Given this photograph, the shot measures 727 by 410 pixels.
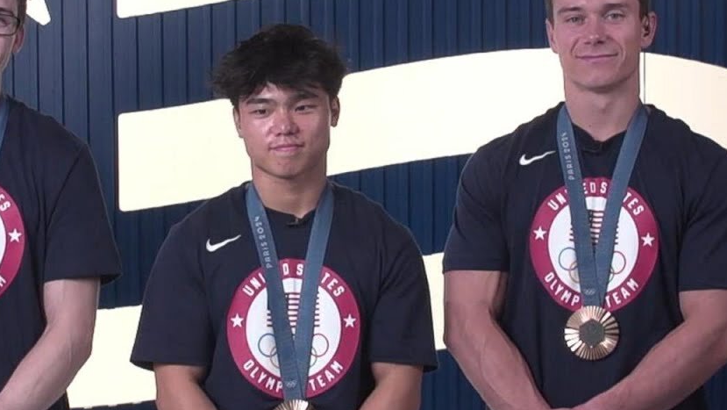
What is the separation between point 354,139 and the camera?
3.44 m

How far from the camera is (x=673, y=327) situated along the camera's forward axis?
3.18 m

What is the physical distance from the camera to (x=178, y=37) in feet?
11.2

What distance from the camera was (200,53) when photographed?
3.41 meters

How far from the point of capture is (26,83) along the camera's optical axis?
3383 mm

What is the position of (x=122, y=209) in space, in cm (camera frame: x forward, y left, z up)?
(339, 61, -1)

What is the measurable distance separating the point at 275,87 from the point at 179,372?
2.23 ft

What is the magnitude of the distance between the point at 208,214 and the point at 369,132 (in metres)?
0.51

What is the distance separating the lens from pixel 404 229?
10.5 feet

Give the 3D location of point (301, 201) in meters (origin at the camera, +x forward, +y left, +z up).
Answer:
(3.12, 0.14, 0.01)

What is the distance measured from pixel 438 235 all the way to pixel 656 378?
2.17 ft

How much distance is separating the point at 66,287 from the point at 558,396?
1.17 meters

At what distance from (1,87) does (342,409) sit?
45.6 inches

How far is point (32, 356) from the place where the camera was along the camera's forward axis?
307cm

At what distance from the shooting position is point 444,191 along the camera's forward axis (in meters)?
3.45

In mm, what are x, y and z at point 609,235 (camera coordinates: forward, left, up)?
(3205, -574, -72)

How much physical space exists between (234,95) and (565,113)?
0.81 m

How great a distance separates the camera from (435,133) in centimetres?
347
